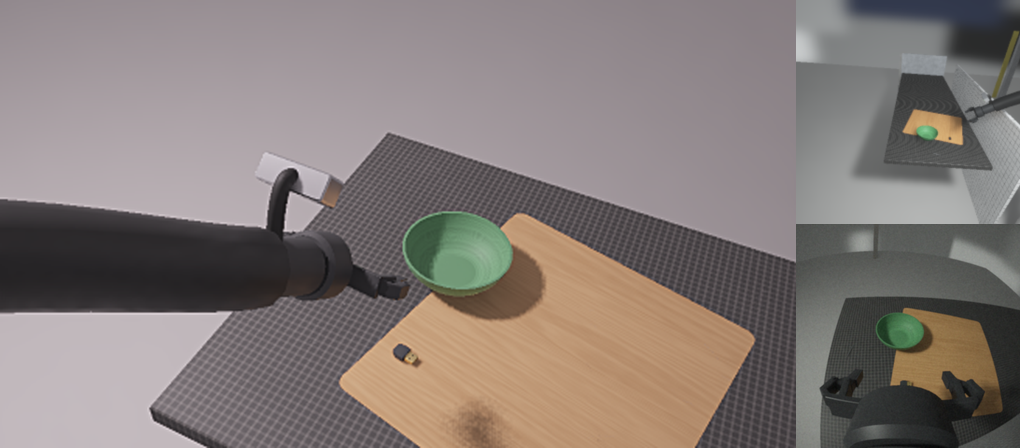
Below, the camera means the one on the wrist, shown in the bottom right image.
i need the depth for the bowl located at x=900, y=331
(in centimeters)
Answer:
about 43.0 centimeters
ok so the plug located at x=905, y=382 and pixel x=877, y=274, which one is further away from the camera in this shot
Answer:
pixel x=877, y=274
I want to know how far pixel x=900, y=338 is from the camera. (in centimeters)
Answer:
about 41.0 centimeters
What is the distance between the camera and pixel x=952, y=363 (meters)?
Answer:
about 0.379 meters
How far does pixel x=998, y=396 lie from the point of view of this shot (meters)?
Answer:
about 0.313 meters
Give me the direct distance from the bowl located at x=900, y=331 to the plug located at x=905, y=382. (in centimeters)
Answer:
about 18.0 centimeters
